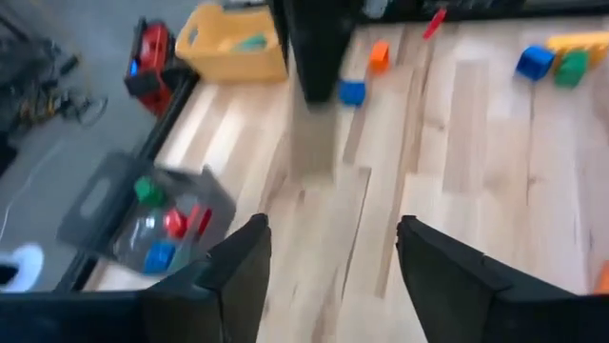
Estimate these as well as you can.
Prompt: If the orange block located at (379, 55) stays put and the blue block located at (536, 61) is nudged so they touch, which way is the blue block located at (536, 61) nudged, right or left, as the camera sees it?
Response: Left

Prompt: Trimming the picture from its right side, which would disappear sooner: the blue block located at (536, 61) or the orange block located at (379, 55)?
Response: The blue block

